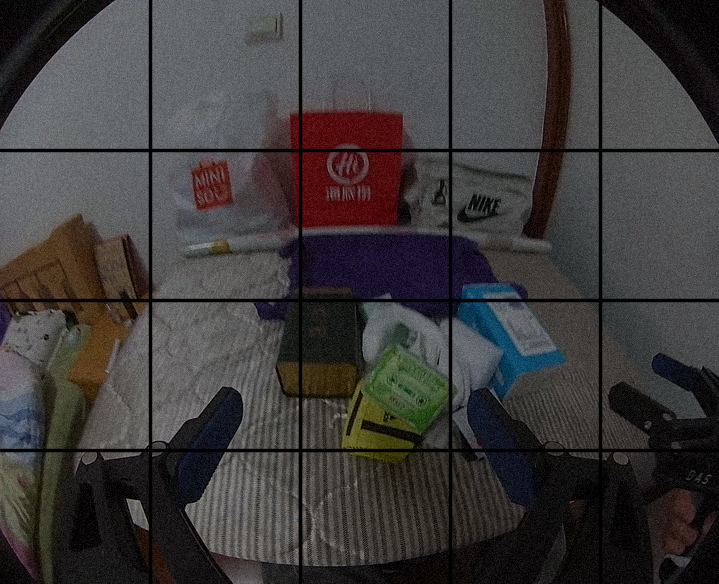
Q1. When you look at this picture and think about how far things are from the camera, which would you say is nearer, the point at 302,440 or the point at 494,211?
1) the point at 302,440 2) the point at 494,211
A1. 1

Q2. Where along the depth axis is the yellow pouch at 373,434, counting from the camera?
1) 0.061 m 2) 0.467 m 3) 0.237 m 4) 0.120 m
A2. 3

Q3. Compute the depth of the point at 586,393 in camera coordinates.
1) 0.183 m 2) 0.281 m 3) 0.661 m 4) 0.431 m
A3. 2

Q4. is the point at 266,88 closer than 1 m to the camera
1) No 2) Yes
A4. 2

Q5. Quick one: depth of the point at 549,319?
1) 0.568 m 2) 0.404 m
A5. 2

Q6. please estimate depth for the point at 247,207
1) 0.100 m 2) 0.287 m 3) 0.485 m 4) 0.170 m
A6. 3

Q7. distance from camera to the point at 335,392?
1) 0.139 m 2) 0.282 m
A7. 2

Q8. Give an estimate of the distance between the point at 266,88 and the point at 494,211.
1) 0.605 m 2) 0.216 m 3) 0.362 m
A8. 1

